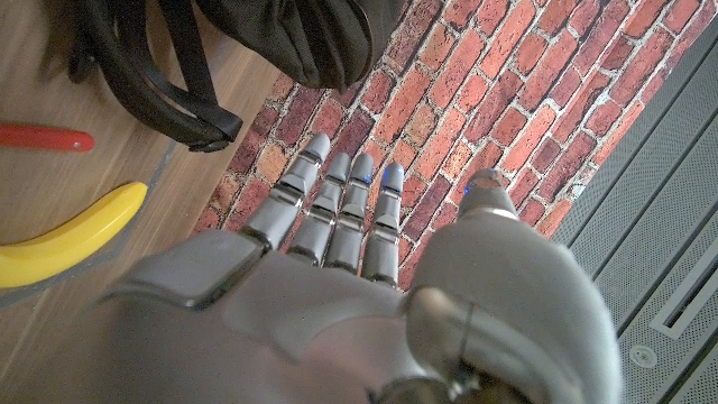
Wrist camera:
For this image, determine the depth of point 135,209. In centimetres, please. 31.5 cm
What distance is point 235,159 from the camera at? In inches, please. 24.6 in
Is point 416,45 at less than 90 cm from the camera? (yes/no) yes
